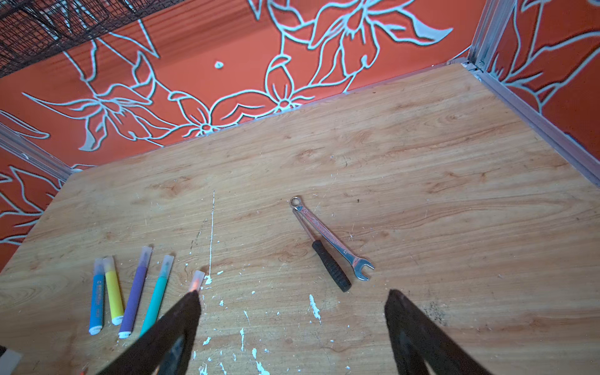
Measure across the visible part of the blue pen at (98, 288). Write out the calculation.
True size ≈ 13.1 cm
Edges: (95, 334), (101, 258)
Apparent size = √((101 - 95)² + (334 - 258)²) = 76 px
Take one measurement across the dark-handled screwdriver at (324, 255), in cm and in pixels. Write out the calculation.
True size ≈ 14.1 cm
Edges: (295, 210), (347, 290)
Apparent size = √((347 - 295)² + (290 - 210)²) = 95 px
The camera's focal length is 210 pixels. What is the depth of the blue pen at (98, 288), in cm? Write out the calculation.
Distance = focal length × true size / apparent size = 210 × 13.1 / 76 = 36.2 cm
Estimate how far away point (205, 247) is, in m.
0.373
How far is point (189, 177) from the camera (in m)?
0.492
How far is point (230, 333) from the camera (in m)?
0.283
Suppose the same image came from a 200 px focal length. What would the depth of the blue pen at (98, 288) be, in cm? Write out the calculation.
Distance = focal length × true size / apparent size = 200 × 13.1 / 76 = 34.5 cm
